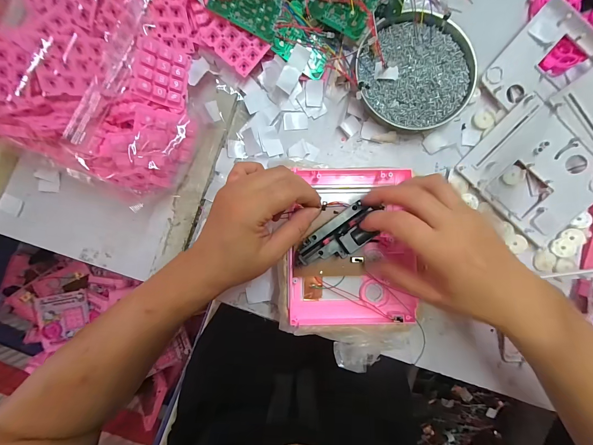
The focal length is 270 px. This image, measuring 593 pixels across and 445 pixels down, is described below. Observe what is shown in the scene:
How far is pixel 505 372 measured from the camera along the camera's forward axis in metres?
0.32

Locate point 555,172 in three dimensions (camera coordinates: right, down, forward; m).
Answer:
(0.303, -0.059, 0.312)

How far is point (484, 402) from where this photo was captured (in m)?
0.58

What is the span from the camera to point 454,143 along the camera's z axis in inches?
12.74

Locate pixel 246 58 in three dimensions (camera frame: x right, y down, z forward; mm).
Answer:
(-55, -180, 293)

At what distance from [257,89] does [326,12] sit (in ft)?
0.37

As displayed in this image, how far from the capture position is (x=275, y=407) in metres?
0.34

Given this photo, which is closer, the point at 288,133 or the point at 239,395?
the point at 288,133

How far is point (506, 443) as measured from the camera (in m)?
0.59

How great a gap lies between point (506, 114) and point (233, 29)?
328 mm

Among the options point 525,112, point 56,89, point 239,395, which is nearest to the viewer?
point 56,89

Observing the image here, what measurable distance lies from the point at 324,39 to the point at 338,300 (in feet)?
0.97

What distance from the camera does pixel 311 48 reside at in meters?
0.31

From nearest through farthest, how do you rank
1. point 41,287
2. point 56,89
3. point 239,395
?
point 56,89 < point 239,395 < point 41,287

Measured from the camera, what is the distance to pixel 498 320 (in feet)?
0.68

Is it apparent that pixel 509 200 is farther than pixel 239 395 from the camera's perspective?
No

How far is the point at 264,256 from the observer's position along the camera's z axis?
0.721ft

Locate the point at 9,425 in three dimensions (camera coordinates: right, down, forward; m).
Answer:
(-0.226, 0.160, 0.210)

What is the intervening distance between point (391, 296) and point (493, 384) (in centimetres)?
17.8

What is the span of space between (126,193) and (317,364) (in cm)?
31.4

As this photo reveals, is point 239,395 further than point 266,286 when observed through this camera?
Yes

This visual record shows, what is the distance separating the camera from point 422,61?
316 mm
